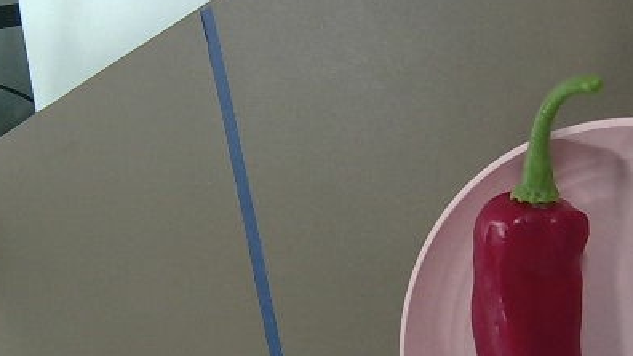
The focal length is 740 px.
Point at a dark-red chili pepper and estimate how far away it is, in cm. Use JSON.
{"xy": [531, 232], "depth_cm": 26.9}
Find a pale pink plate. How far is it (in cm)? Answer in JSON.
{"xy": [622, 168], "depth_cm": 28.0}
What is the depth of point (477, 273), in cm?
28.2
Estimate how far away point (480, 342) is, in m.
0.285
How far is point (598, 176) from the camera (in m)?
0.286
